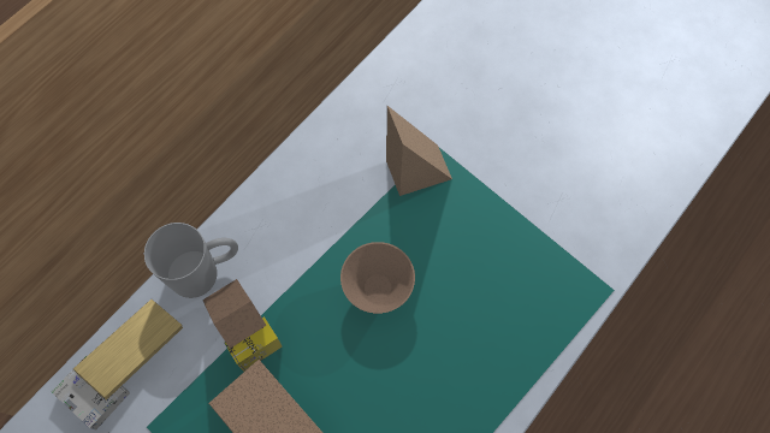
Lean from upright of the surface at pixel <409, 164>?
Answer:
0°.
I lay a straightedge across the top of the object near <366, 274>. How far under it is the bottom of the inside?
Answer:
4.6 cm.
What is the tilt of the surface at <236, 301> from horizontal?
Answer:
49°.
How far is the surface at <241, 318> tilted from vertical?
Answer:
50°.
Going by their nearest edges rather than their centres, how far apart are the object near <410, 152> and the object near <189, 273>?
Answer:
23.1 cm.
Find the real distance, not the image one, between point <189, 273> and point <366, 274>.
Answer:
23.2 cm.
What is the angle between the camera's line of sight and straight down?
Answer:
22°.
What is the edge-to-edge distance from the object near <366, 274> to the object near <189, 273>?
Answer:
13.8 cm.
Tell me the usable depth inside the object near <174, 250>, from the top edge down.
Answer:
9.1 cm.
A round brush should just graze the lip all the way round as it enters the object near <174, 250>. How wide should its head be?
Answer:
7.2 cm.
